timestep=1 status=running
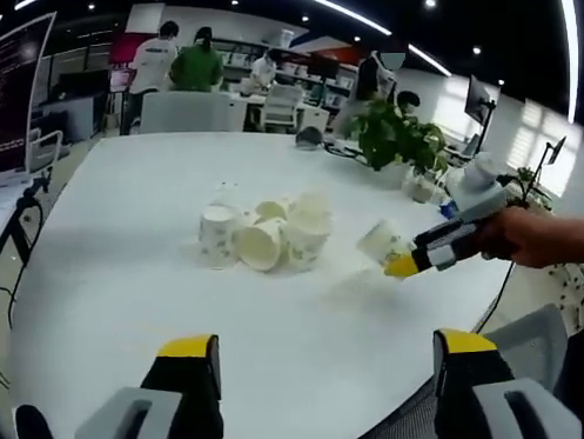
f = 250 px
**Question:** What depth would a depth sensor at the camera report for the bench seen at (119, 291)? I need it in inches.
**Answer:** 11.8 inches

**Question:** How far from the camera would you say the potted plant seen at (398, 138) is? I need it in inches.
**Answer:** 29.9 inches

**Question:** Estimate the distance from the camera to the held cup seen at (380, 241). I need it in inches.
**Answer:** 12.8 inches

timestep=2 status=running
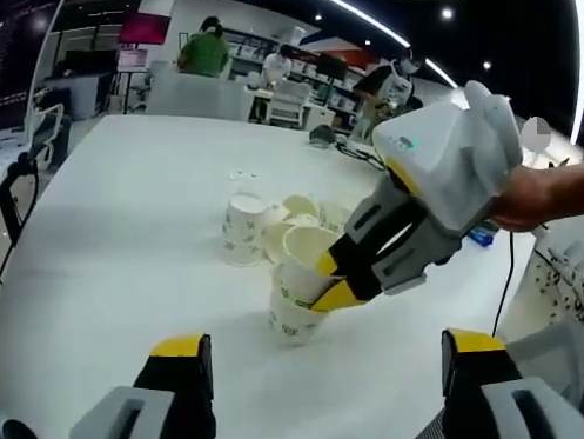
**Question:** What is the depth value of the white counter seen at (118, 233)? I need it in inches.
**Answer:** 12.8 inches

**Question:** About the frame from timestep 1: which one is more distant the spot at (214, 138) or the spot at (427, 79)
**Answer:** the spot at (427, 79)

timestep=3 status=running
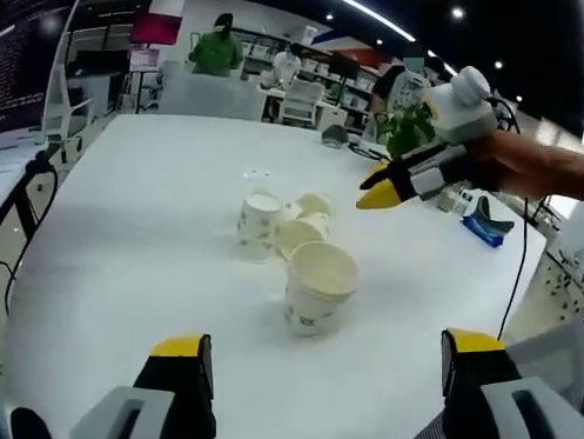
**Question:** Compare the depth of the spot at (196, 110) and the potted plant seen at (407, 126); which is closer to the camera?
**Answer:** the potted plant seen at (407, 126)

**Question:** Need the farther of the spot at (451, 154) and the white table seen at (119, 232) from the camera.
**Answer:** the white table seen at (119, 232)

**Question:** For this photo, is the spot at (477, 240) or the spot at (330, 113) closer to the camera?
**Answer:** the spot at (477, 240)

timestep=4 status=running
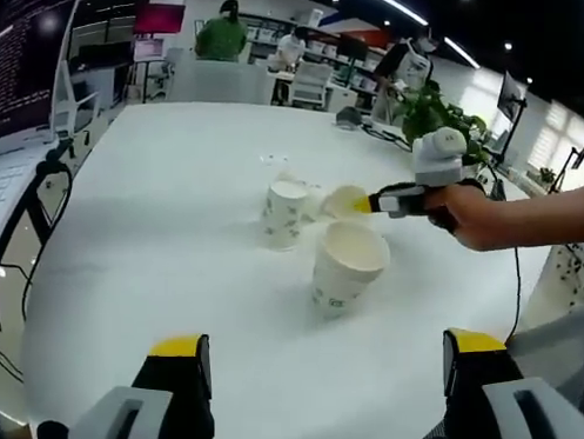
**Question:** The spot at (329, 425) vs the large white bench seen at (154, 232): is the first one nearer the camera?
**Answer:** yes

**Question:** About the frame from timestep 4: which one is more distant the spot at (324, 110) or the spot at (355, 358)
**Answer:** the spot at (324, 110)

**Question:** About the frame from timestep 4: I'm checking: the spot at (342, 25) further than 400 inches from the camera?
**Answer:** no

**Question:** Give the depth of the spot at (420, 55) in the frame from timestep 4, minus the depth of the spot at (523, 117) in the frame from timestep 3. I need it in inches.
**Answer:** -73.7 inches

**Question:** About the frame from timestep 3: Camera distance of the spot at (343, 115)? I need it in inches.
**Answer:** 114.0 inches

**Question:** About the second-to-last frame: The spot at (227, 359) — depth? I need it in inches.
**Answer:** 9.1 inches

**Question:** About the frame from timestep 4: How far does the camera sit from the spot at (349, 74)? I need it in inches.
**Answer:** 143.4 inches

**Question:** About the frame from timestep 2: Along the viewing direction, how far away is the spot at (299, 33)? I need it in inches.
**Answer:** 145.5 inches

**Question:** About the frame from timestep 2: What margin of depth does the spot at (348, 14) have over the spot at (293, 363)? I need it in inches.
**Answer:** 130.8 inches

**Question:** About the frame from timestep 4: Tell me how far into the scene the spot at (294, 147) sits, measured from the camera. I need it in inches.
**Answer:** 27.3 inches

